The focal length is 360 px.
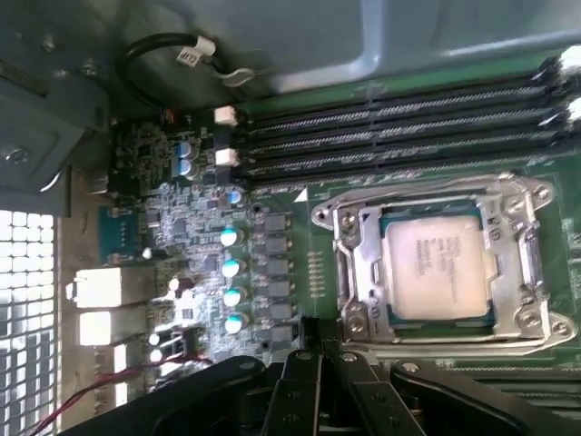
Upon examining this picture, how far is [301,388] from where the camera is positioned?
94 mm

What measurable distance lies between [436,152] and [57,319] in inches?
7.28

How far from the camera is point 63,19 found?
0.120 meters

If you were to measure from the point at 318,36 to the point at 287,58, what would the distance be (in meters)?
0.019

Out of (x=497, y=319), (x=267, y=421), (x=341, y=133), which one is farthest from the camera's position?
(x=341, y=133)

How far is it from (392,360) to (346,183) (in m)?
0.081

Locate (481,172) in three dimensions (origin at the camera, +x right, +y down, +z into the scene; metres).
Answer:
(0.083, -0.022, 0.155)

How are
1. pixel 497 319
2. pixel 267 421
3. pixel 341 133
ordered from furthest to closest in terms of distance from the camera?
1. pixel 341 133
2. pixel 497 319
3. pixel 267 421

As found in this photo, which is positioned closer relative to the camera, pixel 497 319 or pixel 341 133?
pixel 497 319

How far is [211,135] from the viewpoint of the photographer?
0.615ft

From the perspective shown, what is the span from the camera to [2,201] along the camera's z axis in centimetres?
14.0

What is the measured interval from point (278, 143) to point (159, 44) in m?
0.068

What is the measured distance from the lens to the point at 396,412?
0.264 ft

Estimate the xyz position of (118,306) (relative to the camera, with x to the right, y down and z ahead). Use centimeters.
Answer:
(-8.2, 4.0, 16.8)

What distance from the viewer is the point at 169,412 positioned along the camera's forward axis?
0.271 feet

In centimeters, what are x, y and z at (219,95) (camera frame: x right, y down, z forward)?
(-3.6, -6.4, 18.0)

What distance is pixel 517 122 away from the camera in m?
0.152

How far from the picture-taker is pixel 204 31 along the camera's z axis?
0.135 m

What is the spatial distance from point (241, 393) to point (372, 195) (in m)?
0.101

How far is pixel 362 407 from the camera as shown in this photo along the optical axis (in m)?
0.084

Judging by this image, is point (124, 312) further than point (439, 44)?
Yes

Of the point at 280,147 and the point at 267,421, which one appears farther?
the point at 280,147

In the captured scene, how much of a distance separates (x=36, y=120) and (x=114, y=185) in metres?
0.052
